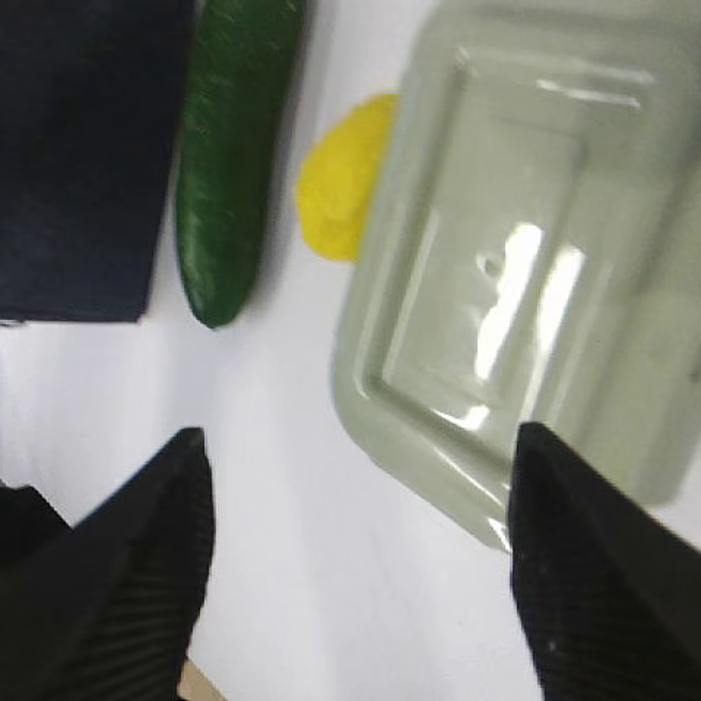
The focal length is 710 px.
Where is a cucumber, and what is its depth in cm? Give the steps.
Location: (247, 40)
Endpoints: (182, 149), (272, 166)
Size in pixels = √((272 - 182)² + (166 - 149)²) = 92 px
Physical size ≈ 4.0 cm
Distance = focal length · physical size / size in pixels = 710 · 4.0 / 92 = 30.9 cm
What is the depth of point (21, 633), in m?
0.065
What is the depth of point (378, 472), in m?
0.298
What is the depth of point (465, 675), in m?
0.271
